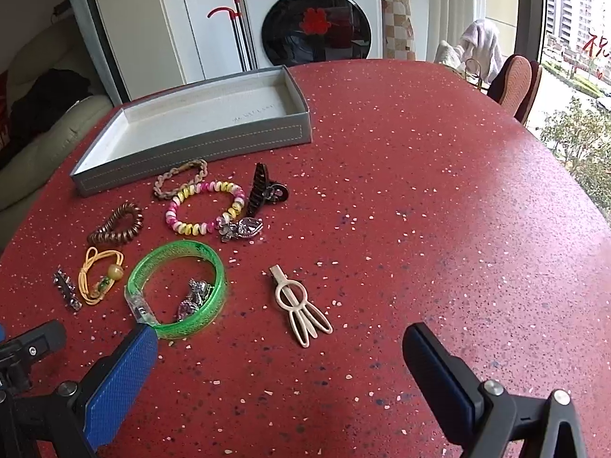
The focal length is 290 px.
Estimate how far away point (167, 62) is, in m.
0.89
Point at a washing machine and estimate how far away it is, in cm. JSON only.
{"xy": [314, 25], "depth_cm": 100.6}
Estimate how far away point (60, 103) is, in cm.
90.3
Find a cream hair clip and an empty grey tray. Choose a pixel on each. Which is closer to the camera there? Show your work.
Cream hair clip: at (300, 304), depth ≈ 17.1 cm
Empty grey tray: at (191, 148), depth ≈ 27.9 cm
Compare the depths: 17.1 < 27.9
Closer to the camera: cream hair clip
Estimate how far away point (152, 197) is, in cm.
27.4
